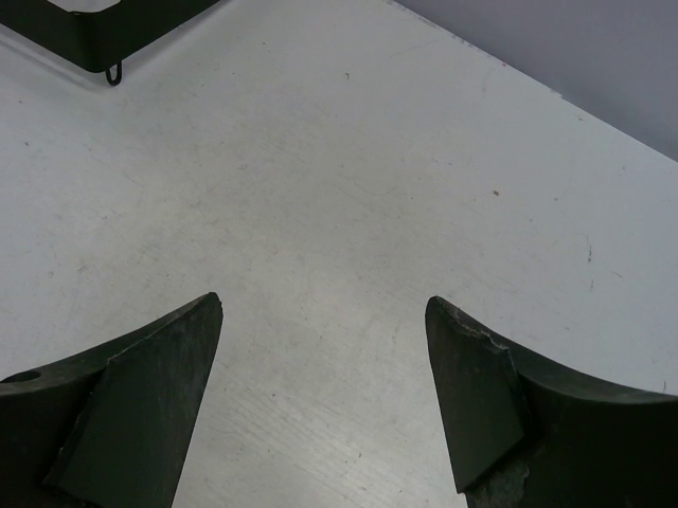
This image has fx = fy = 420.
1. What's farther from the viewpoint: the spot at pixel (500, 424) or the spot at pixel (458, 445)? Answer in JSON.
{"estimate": "spot at pixel (458, 445)"}
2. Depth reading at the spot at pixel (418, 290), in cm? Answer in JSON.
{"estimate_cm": 35}
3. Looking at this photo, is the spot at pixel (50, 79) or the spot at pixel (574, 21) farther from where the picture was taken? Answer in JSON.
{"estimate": "spot at pixel (574, 21)"}
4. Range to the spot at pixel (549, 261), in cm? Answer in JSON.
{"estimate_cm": 40}
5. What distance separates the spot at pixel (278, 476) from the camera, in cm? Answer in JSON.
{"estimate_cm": 26}
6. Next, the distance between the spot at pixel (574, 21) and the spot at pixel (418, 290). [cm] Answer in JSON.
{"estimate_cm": 41}
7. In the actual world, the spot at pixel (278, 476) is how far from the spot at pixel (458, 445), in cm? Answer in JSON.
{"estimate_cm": 19}
